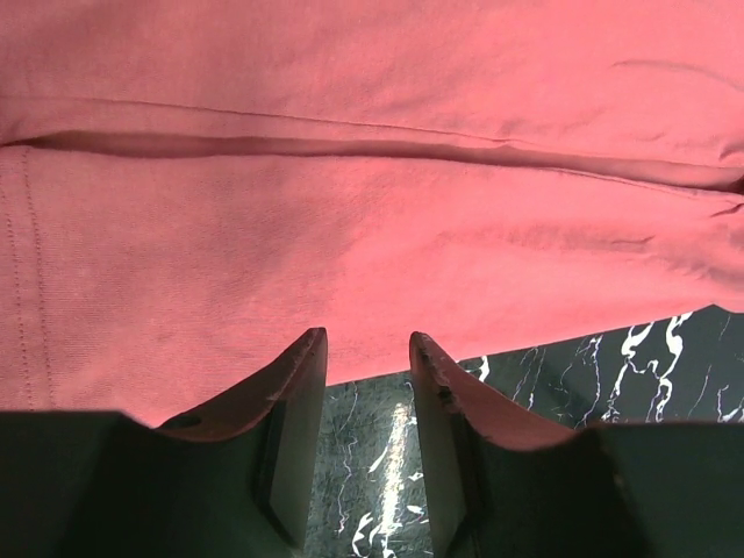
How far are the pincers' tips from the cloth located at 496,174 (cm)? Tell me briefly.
Right now, the cloth located at 496,174 is 10.4 cm from the gripper tips.
